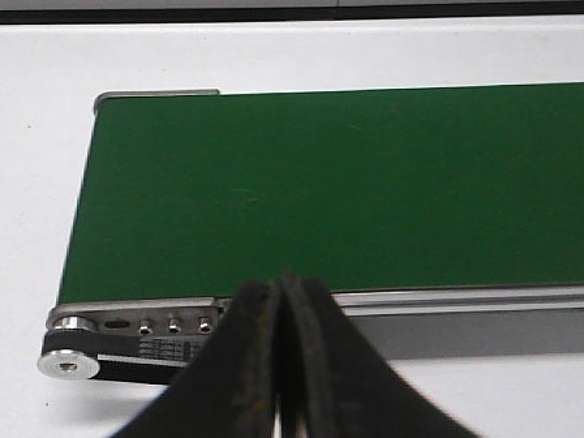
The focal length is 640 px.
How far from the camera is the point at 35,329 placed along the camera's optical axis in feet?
1.236

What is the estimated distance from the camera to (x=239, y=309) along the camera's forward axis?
0.324 feet

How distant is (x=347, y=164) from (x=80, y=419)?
0.656ft

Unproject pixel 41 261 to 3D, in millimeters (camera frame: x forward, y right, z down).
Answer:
(405, -158, 26)

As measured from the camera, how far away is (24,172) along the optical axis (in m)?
0.450

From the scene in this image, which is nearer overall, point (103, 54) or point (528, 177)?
point (528, 177)

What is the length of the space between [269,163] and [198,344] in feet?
0.370

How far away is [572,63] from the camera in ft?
1.780

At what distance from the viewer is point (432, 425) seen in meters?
0.069

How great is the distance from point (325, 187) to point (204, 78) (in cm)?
20.8

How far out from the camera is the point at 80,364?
297 mm

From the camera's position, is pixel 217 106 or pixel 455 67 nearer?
pixel 217 106

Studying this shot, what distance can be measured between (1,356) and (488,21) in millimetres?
476

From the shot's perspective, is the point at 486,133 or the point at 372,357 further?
the point at 486,133

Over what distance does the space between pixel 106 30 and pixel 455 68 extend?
11.99 inches

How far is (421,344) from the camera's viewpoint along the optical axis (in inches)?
14.86

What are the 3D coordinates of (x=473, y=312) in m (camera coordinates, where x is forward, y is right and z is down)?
(0.330, 0.091, 0.046)

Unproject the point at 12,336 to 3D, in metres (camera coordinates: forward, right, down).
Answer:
(0.373, -0.161, 0.067)

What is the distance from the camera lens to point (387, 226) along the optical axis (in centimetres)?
34.4

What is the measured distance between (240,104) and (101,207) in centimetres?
11.1

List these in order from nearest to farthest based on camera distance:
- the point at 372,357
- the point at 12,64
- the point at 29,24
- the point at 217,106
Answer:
1. the point at 372,357
2. the point at 217,106
3. the point at 12,64
4. the point at 29,24

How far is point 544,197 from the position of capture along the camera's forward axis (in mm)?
358

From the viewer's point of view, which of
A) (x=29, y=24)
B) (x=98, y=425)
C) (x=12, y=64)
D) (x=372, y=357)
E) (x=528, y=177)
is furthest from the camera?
(x=29, y=24)
